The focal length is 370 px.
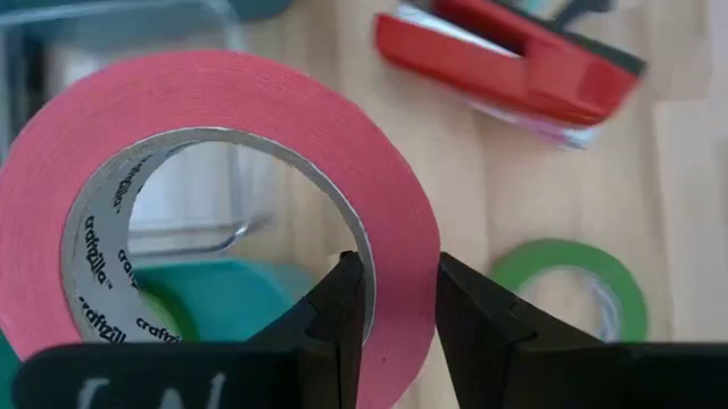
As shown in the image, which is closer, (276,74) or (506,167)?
(276,74)

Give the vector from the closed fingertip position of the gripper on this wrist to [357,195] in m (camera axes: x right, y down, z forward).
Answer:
(-0.012, -0.022, -0.024)

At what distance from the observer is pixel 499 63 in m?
0.235

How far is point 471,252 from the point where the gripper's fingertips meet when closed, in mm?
204

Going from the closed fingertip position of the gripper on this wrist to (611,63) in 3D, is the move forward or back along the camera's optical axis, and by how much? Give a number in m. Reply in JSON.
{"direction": "forward", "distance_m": 0.103}

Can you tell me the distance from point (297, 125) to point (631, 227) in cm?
30.8

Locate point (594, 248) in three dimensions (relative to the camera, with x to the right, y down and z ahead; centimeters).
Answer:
(17.0, 3.0, 27.3)

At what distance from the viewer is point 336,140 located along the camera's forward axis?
0.082 metres

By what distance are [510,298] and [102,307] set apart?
102 mm

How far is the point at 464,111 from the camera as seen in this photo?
0.995ft

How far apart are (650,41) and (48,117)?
382 mm

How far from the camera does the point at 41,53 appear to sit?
330 millimetres

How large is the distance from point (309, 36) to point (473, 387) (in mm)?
313

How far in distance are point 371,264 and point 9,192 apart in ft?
0.275

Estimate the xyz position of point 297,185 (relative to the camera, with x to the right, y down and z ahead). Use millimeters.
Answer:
(-59, -19, 314)

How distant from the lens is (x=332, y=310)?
6.9cm

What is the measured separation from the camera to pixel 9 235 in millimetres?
84

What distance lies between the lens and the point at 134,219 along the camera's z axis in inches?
12.88

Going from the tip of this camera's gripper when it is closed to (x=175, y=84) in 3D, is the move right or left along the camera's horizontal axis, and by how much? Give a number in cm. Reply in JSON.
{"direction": "left", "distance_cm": 5.0}

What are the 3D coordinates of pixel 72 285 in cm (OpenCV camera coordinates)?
(-7.2, 1.9, 8.9)

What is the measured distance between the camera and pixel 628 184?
289 millimetres

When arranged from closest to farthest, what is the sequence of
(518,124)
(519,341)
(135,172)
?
(519,341)
(135,172)
(518,124)

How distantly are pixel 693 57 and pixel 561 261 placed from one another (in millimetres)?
196

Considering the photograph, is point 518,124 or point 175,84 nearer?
point 175,84

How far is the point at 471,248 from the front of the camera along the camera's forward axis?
299 millimetres

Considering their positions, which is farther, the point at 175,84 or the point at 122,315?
the point at 122,315

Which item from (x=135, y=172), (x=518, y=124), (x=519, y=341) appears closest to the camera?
(x=519, y=341)
